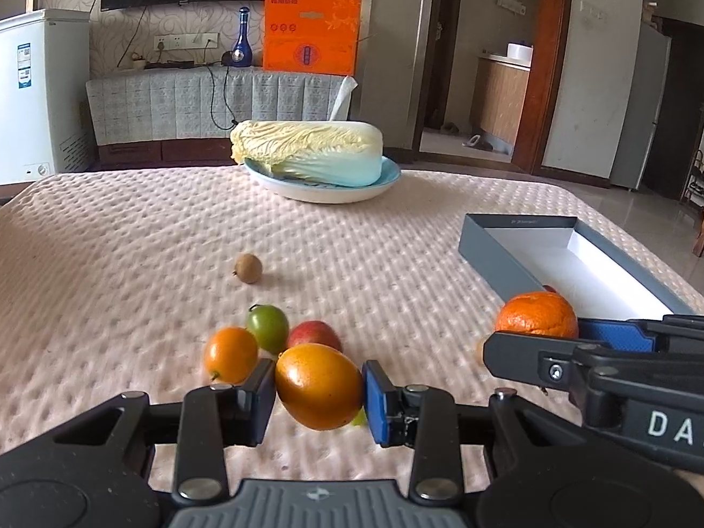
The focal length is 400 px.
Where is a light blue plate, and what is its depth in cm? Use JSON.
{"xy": [388, 181], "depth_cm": 48.3}
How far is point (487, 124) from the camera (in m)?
3.120
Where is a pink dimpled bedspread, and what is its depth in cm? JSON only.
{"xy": [106, 283], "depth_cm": 30.3}
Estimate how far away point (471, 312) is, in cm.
31.1
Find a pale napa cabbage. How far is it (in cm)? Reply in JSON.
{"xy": [316, 151], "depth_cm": 47.0}
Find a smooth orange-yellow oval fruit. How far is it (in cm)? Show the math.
Pixel: (319, 386)
Endpoints: (319, 344), (319, 431)
Size in pixels = 431 − 344 = 87 px
True size ≈ 3.2 cm
Depth = focal length × true size ÷ size in pixels = 400 × 3.2 ÷ 87 = 14.7 cm
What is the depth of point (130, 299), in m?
0.288
